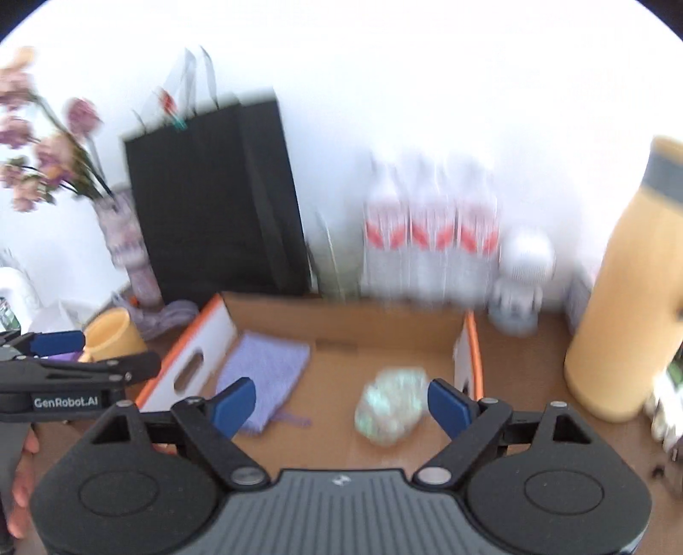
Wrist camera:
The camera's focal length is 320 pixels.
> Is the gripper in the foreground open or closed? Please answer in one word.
Open
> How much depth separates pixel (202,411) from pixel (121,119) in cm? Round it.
Roughly 34 centimeters.
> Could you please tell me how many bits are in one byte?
Eight bits
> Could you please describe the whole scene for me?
A black gripper with blue pads reaches toward an open cardboard box on a brown surface, with a folded purple cloth and a crumpled, shiny pale item inside. Behind the box are a black bag, clear bottles with red and white labels and a small white figurine against a white wall. Pink flowers in a vase and a yellow mug are on the left, and a tall yellow container with a grey top is on the right.
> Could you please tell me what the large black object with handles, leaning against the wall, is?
A paper shopping bag
